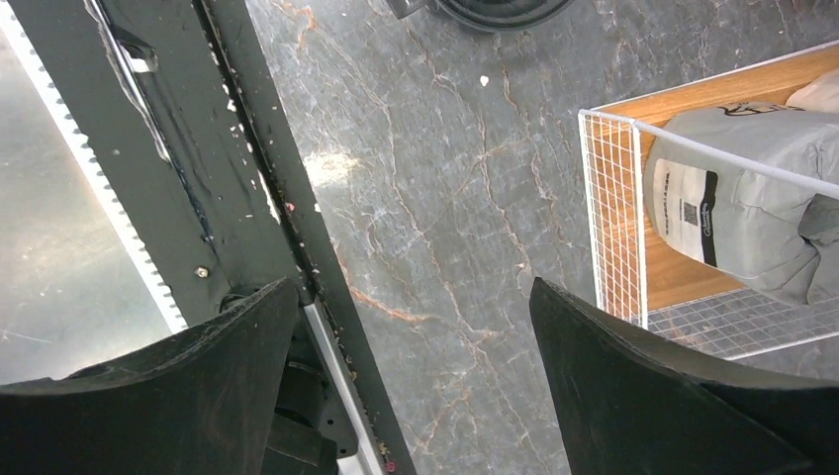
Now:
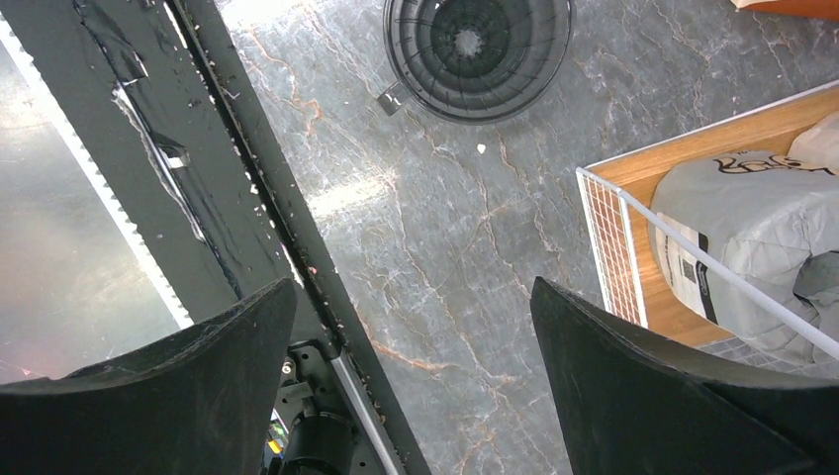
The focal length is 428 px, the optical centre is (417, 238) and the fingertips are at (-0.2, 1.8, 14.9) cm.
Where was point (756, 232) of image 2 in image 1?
[772, 162]
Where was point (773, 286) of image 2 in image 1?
[781, 221]
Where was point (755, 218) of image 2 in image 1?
[771, 149]
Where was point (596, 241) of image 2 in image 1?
[591, 190]
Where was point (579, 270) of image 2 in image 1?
[571, 221]
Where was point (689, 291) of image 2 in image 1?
[687, 236]
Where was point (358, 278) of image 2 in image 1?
[341, 216]
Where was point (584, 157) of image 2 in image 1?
[587, 100]
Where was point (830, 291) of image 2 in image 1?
[830, 231]
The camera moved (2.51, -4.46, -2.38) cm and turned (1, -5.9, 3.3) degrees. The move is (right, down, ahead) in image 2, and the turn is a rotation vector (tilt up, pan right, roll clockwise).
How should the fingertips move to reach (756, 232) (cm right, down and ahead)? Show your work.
Match in image 1: (772, 162)
Lens distortion: small
With the camera's turn undone = (772, 162) rotated by (-1, 5.9, -3.3) degrees = (847, 139)
Shift in y = 139 - 232 = -93 px
Pixels from centre = 139 - 238 = -99 px
Depth = (focal length * move down - pixels from centre * move ahead) / shift = (428 * (-4.46) - (-99) * (-2.38)) / (-93) = (-1908.88 - 235.62) / (-93) = -2144.5 / (-93) = 23.1 cm
Right of the camera: about 18.5 cm
Down from the camera: about -0.3 cm
Offset = (right, down, depth) - fingertips = (18.5, -0.3, 23.1) - (-0.2, 1.8, 14.9) = (18.7, -2.1, 8.2) cm
If I closed now, would that point be between the fingertips? no
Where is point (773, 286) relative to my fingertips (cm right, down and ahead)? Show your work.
Match in image 1: (781, 221)
Lens distortion: small
With the camera's turn undone = (781, 221) rotated by (-1, 5.9, -3.3) degrees = (862, 203)
Shift in x = 862 - 773 = 89 px
Pixels from centre = 862 - 417 = 445 px
Depth = (focal length * move right - pixels from centre * move ahead) / shift = (428 * 2.51 - 445 * (-2.38)) / 89 = (1074.28 - (-1059.1)) / 89 = 2133.38 / 89 = 24.0 cm
Right of the camera: about 20.2 cm
Down from the camera: about 2.7 cm
Offset = (right, down, depth) - fingertips = (20.2, 2.7, 24.0) - (-0.2, 1.8, 14.9) = (20.4, 0.9, 9.1) cm
If I closed now, would that point be between the fingertips? no
